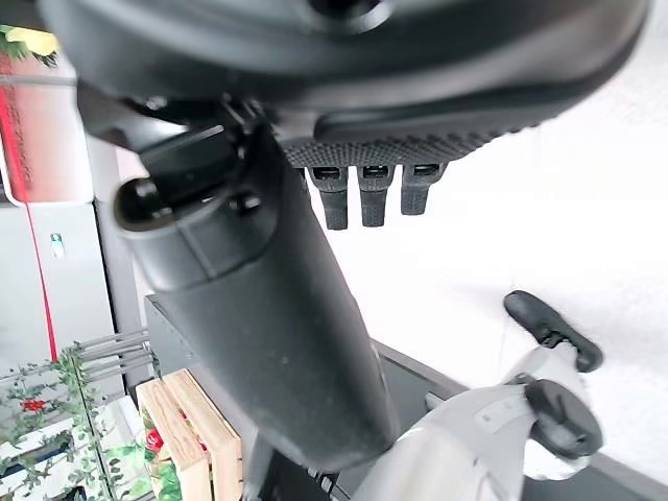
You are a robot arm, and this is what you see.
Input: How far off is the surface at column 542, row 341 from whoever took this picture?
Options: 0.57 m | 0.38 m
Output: 0.57 m
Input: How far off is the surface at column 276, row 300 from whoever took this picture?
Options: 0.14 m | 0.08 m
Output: 0.08 m
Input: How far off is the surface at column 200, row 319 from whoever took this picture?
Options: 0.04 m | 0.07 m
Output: 0.07 m
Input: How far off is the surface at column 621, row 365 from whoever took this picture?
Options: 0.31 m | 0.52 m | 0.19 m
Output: 0.52 m
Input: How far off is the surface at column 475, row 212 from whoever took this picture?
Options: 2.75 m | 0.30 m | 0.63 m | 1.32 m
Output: 0.63 m
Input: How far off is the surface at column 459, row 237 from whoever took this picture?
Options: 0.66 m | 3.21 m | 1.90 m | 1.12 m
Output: 0.66 m
